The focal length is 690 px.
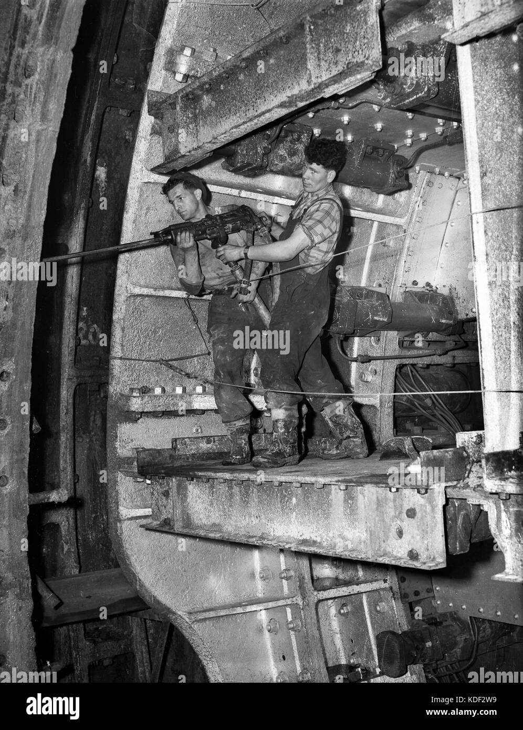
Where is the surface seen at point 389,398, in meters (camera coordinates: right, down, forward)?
(0.96, 0.25, 5.17)

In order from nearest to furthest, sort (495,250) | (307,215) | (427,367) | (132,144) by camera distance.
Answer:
(495,250), (307,215), (132,144), (427,367)

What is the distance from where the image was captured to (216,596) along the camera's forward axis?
4.64 m

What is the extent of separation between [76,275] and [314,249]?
59.8 inches

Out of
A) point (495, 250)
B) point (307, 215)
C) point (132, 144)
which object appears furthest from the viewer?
point (132, 144)

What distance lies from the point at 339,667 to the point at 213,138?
11.9ft

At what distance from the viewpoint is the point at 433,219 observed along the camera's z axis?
497 cm

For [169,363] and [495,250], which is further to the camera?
[169,363]

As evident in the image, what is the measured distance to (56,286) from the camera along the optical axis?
420cm

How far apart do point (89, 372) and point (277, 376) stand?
1304 millimetres

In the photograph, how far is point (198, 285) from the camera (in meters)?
4.09

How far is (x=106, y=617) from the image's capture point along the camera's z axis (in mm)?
4230

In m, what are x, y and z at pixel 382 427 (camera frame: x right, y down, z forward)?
(0.89, 0.46, 5.13)

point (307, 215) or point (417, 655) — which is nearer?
point (307, 215)

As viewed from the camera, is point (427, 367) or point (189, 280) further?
point (427, 367)

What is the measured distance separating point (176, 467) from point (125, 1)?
8.94 ft

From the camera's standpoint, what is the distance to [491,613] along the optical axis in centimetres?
512

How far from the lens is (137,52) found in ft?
13.5

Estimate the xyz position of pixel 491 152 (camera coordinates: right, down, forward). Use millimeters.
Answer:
(803, -741, 2414)

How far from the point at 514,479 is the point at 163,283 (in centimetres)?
263

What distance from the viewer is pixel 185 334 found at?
14.9ft

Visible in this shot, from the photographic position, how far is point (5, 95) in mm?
3041

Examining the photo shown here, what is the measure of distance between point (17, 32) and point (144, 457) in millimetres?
2320
